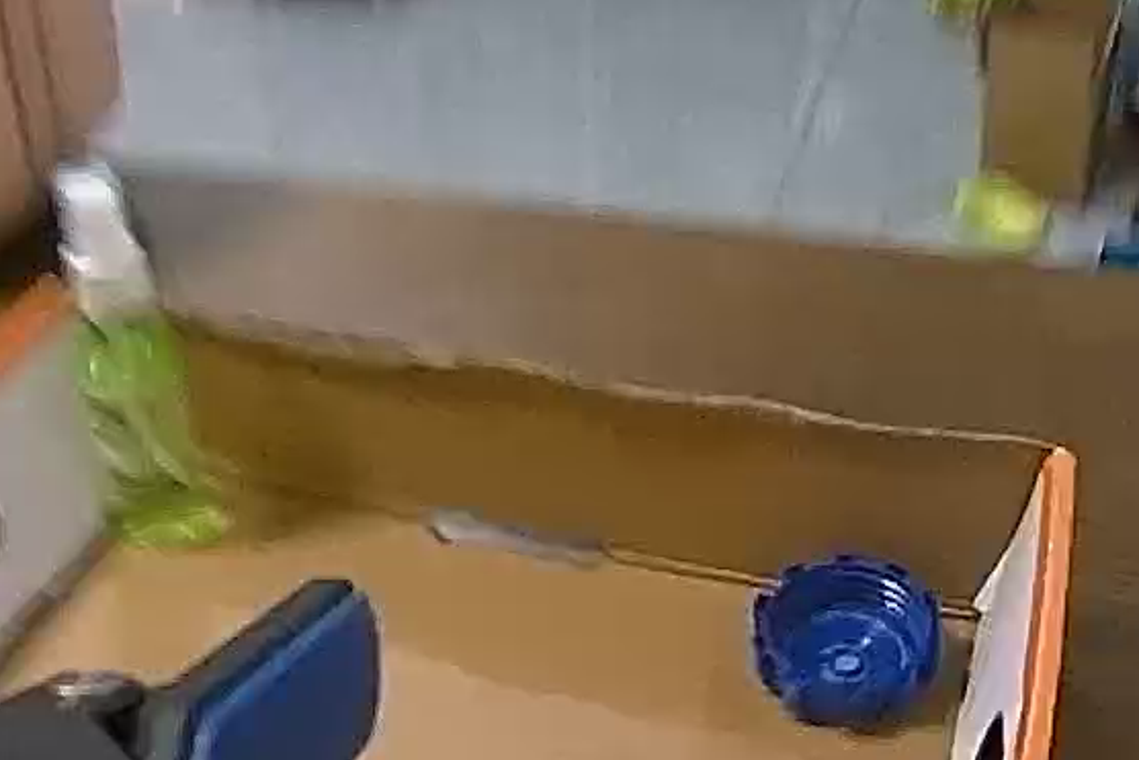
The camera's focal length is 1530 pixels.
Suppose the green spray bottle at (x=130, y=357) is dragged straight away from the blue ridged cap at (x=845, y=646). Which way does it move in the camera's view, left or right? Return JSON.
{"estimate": "left"}
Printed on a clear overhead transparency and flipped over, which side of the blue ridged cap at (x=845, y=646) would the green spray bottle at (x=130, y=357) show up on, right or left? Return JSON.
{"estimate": "right"}
